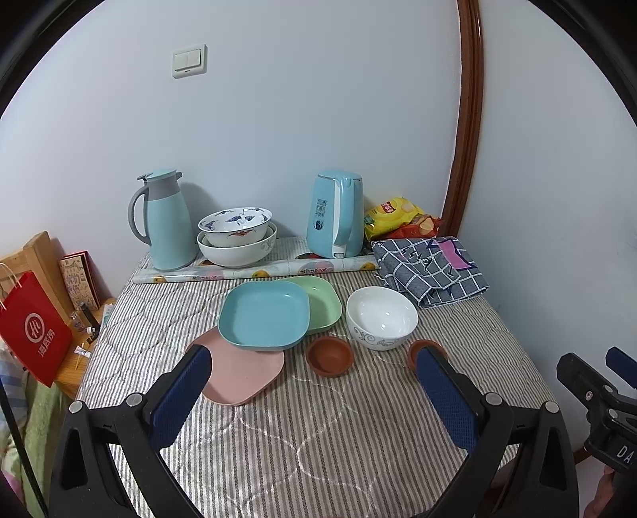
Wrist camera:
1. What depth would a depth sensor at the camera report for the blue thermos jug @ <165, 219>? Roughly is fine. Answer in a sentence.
The camera is 19 inches from the blue thermos jug @ <165, 219>.
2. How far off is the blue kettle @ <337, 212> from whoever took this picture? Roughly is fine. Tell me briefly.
Roughly 21 inches.
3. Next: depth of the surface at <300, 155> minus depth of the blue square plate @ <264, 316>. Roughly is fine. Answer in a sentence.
The surface at <300, 155> sits 7 inches further back.
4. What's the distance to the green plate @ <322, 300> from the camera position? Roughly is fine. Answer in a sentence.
The green plate @ <322, 300> sits about 19 inches away.
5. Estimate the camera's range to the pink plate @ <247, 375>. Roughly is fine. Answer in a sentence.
Its depth is about 13 inches.
